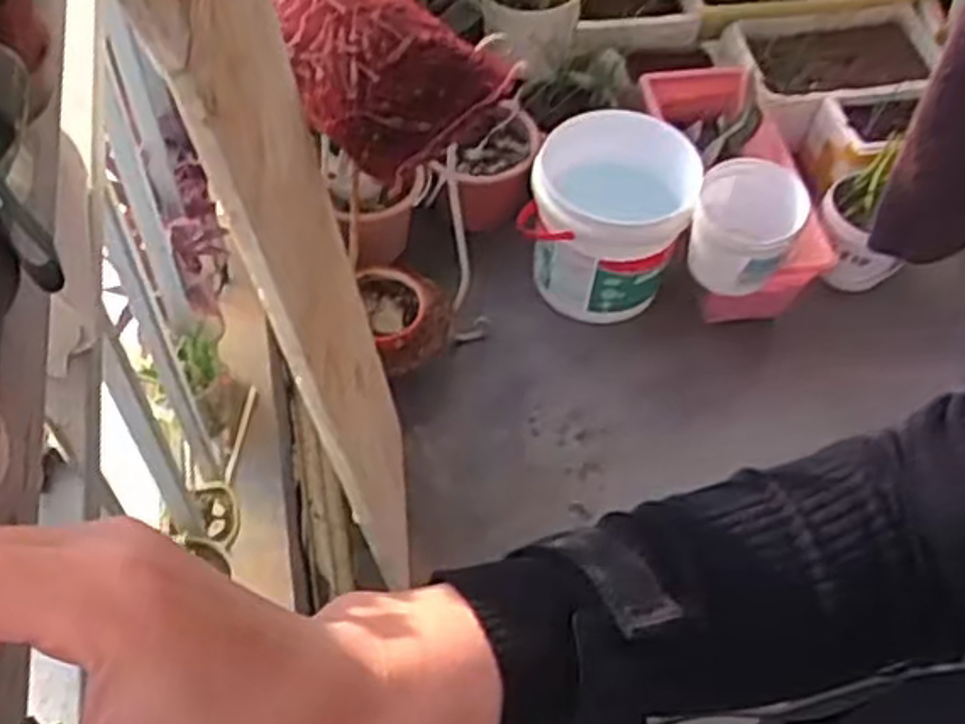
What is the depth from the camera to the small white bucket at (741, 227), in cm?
149.1
